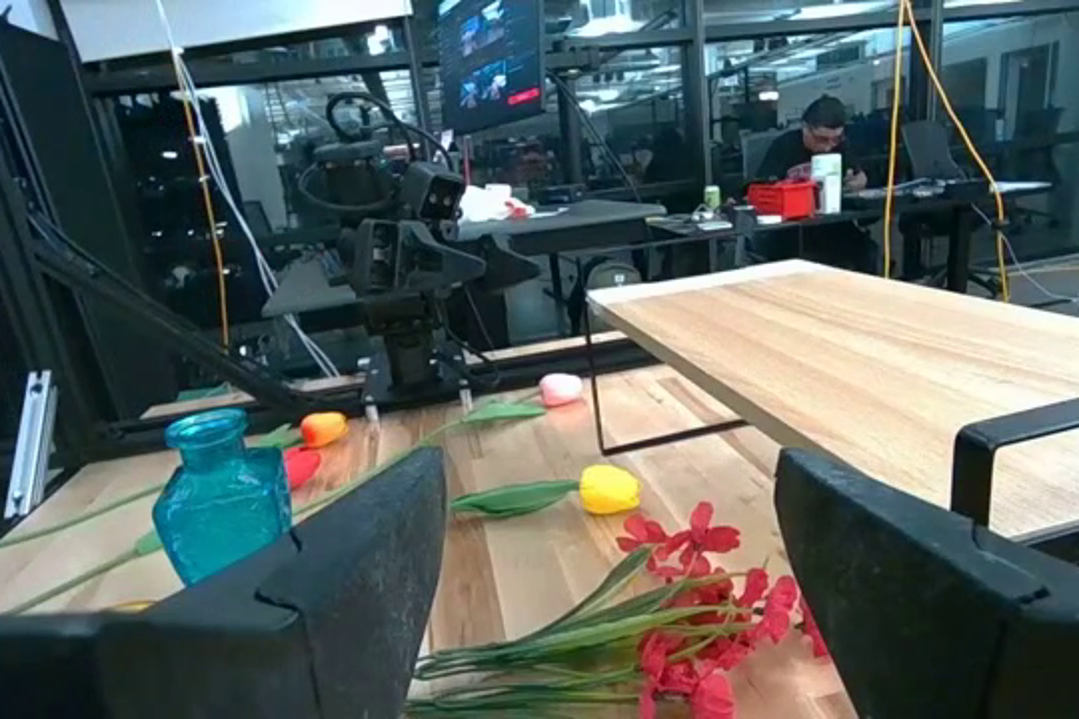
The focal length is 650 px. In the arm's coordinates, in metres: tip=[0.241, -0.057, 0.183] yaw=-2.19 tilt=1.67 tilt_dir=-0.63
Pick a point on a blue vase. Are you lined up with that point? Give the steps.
Blue vase: at (220, 512)
Spot straight below the gripper: below the picture
Gap right in the picture ≈ -0.228 m
Gap up in the picture ≈ 0.242 m
Picture right, in the arm's axes = (cos(yaw), sin(yaw)) = (cos(-2.19), sin(-2.19)) = (-0.580, -0.814)
Picture up, in the arm's axes = (-sin(yaw), cos(yaw)) = (0.814, -0.580)
Move = gap right × picture right + gap up × picture up = -0.228 × (-0.580, -0.814) + 0.242 × (0.814, -0.580) = (0.329, 0.045) m
Target = tip + move = (0.241, -0.057) + (0.329, 0.045) = (0.570, -0.012) m
Distance to move = √(0.329² + 0.045²) = 0.332 m
Lined up (within 0.02 m)? 0.332 ≥ 0.02, so no
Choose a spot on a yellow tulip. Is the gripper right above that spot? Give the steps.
Yellow tulip: at (608, 486)
Spot straight below the gripper: below the picture
Gap right in the picture ≈ 0.004 m
Gap up in the picture ≈ 0.336 m
Picture right, in the arm's axes = (cos(yaw), sin(yaw)) = (cos(-2.19), sin(-2.19)) = (-0.580, -0.814)
Picture up, in the arm's axes = (-sin(yaw), cos(yaw)) = (0.814, -0.580)
Move = gap right × picture right + gap up × picture up = 0.004 × (-0.580, -0.814) + 0.336 × (0.814, -0.580) = (0.271, -0.198) m
Target = tip + move = (0.241, -0.057) + (0.271, -0.198) = (0.512, -0.255) m
Distance to move = √(0.271² + (-0.198)²) = 0.336 m
Lined up (within 0.02 m)? 0.336 ≥ 0.02, so no
